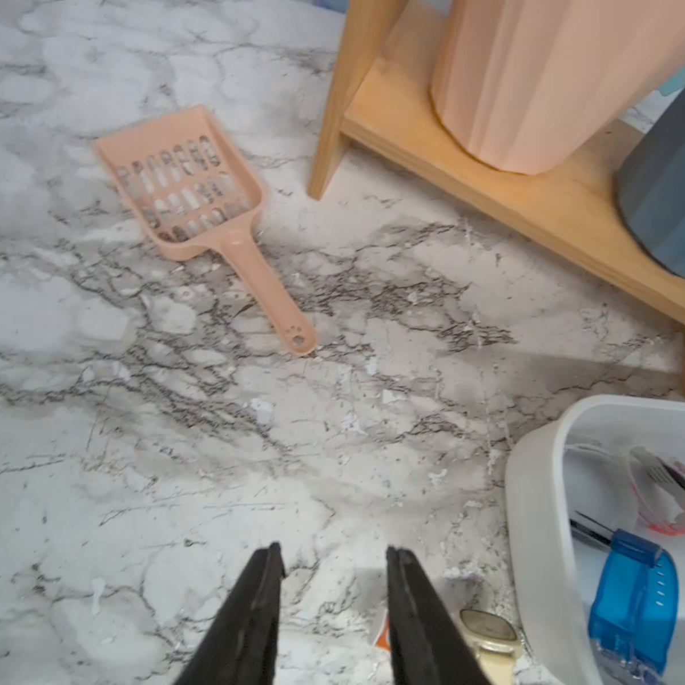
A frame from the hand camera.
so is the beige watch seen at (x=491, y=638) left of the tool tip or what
no

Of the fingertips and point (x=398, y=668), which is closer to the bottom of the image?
point (x=398, y=668)

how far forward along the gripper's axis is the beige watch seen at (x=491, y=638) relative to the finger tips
53 mm

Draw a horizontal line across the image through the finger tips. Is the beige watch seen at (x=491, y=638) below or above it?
below

